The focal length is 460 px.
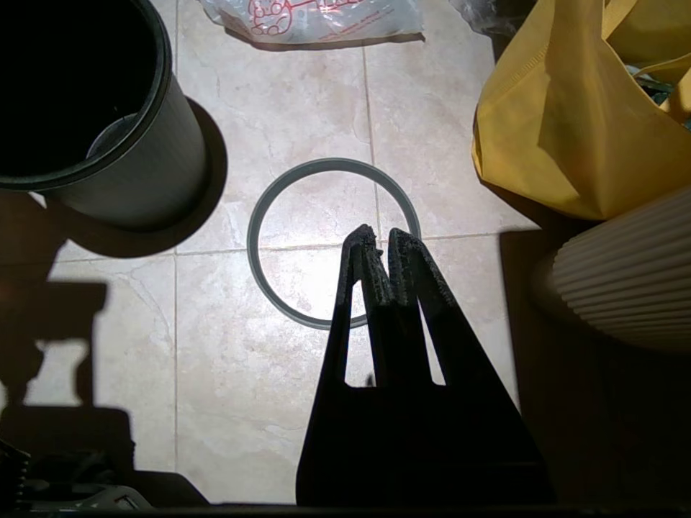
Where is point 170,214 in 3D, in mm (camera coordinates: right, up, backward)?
(-246, 63, -658)

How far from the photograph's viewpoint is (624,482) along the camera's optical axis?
2.067ft

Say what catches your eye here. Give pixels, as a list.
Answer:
- hoop (254, 241)

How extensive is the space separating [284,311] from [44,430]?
0.365m

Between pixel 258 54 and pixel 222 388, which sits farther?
pixel 258 54

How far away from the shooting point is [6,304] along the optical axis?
2.209ft

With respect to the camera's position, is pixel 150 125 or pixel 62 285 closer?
pixel 150 125

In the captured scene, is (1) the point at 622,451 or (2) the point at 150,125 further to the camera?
(1) the point at 622,451

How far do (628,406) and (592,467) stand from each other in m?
0.101

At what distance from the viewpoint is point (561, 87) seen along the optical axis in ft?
1.758

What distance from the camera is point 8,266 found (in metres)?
0.685

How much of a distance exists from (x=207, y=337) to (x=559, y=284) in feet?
1.593

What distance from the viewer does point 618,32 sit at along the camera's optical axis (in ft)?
1.673

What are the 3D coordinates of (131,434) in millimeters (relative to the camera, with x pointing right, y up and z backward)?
(-294, -241, -637)

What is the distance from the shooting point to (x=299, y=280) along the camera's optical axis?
68.2 cm

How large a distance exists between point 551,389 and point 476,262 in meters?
0.208

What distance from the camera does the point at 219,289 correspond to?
2.226 ft

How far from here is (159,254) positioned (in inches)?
27.14
